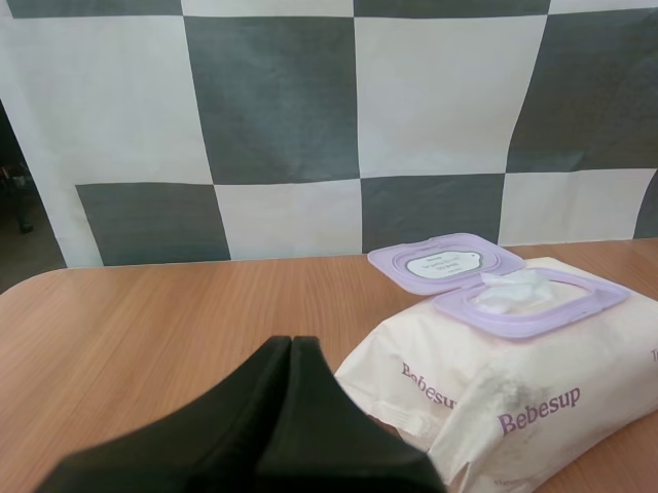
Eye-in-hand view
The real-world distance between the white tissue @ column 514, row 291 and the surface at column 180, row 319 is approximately 28.4 cm.
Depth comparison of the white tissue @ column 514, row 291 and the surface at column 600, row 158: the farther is the surface at column 600, row 158.
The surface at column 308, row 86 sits 38.3 cm from the camera.
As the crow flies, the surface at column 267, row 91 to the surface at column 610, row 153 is 34.9 cm.
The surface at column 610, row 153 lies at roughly 40.3 cm from the camera.
